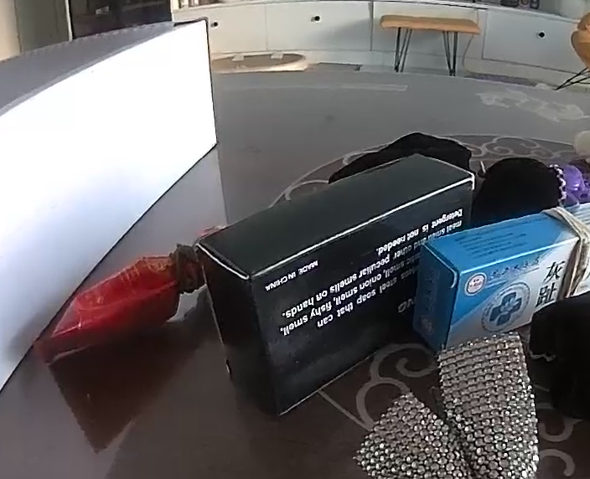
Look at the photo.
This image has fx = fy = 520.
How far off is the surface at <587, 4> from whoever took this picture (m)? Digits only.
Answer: 2.234
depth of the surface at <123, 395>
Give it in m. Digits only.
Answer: 0.180
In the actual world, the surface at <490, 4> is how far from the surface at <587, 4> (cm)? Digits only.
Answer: 52.7
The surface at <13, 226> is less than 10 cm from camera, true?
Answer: nope
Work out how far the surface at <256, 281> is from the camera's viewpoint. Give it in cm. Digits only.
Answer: 13.5
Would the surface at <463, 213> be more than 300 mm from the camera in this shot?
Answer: nope
